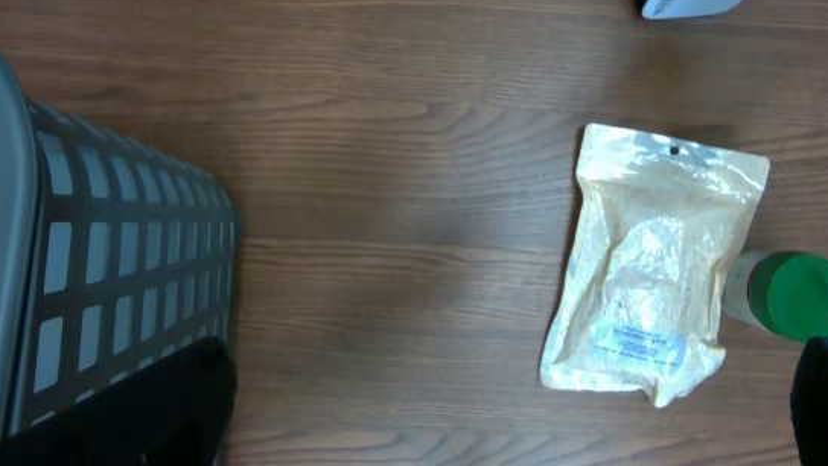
**Question:** If the arm reached for the image centre instead of the green-lidded jar, which way would it need to shift to reach the green-lidded jar, left or right? Return JSON.
**Answer:** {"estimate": "right"}

**Question:** If you swept your eyes up from the bottom edge of the picture, which of the green-lidded jar or the packet near [671, 189] would you come to first? Return JSON.
**Answer:** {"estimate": "the green-lidded jar"}

**Question:** If a camera's view just spans the packet near [671, 189], would the green-lidded jar at that same distance fit inside it too? Return JSON.
**Answer:** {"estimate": "yes"}

**Question:** If the photo were a map with north at the top, would the green-lidded jar be south of the packet near [671, 189]? Return JSON.
**Answer:** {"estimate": "yes"}

